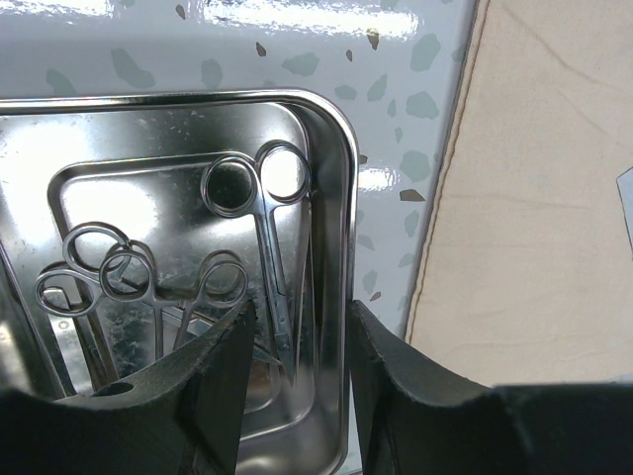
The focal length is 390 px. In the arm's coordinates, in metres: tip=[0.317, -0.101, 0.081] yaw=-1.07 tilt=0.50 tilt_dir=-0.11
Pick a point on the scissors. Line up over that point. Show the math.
Scissors: pixel (260, 203)
Going straight down, the gripper lands at: (269, 237)
Error right in the image ≈ -0.004 m
Error up in the image ≈ 0.019 m
Image right, in the arm's axes = (cos(yaw), sin(yaw)) = (cos(-1.07), sin(-1.07)) = (0.480, -0.877)
Image up, in the arm's axes = (-sin(yaw), cos(yaw)) = (0.877, 0.480)
Move = error right × image right + error up × image up = -0.004 × (0.480, -0.877) + 0.019 × (0.877, 0.480) = (0.015, 0.013) m
Target = tip + move = (0.317, -0.101) + (0.015, 0.013) = (0.332, -0.088) m
Length of the move = √(0.015² + 0.013²) = 0.01985 m
Lined up already (within 0.02 m)? 0.01985 < 0.02, so yes
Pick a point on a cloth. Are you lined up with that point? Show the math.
Cloth: pixel (524, 294)
Going straight down, the gripper lands at: (269, 237)
Error right in the image ≈ 0.195 m
Error up in the image ≈ -0.076 m
Image right, in the arm's axes = (cos(yaw), sin(yaw)) = (cos(-1.07), sin(-1.07)) = (0.480, -0.877)
Image up, in the arm's axes = (-sin(yaw), cos(yaw)) = (0.877, 0.480)
Move = error right × image right + error up × image up = 0.195 × (0.480, -0.877) + (-0.076) × (0.877, 0.480) = (0.027, -0.207) m
Target = tip + move = (0.317, -0.101) + (0.027, -0.207) = (0.344, -0.308) m
Length of the move = √(0.027² + (-0.207)²) = 0.209 m
Lined up (within 0.02 m)? 0.209 ≥ 0.02, so no
